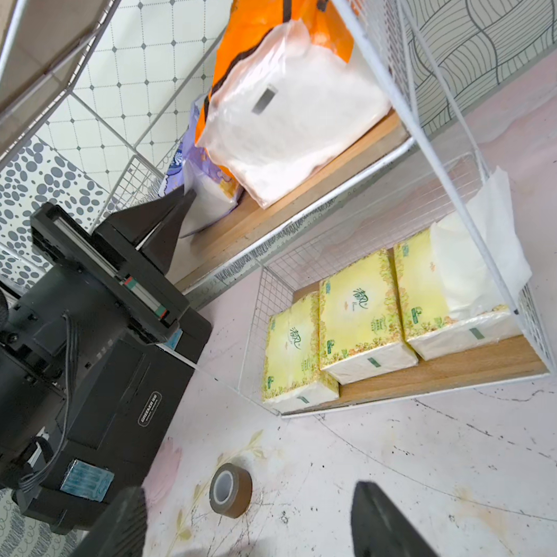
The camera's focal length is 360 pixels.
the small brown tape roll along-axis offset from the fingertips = 24.0 cm
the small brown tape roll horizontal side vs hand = left
